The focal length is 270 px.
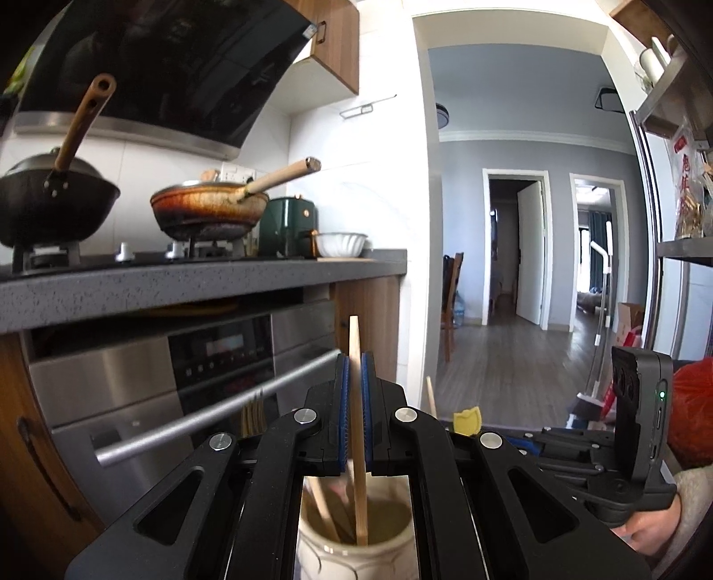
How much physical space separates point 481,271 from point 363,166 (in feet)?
8.89

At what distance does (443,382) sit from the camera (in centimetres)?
172.1

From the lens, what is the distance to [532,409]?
1.24 m

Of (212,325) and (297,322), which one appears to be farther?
(297,322)

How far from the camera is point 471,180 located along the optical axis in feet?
10.26

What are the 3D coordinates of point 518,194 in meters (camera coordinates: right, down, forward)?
(2.570, -1.597, 3.621)

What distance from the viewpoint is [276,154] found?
112.8cm

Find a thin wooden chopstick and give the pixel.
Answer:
[354, 332]

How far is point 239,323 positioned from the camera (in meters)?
0.40

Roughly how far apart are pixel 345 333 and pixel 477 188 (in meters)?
3.25

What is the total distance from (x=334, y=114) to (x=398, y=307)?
35.46 inches

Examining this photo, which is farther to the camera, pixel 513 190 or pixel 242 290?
pixel 513 190

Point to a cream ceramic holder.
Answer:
(314, 542)

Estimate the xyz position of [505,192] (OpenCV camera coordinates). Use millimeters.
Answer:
(2436, -1670, 3800)

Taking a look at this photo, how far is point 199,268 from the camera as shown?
0.29 m

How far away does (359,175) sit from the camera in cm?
102.9

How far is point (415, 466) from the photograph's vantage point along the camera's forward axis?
63mm

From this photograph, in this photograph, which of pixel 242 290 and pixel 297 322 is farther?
pixel 297 322

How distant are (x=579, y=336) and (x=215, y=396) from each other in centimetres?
368.8
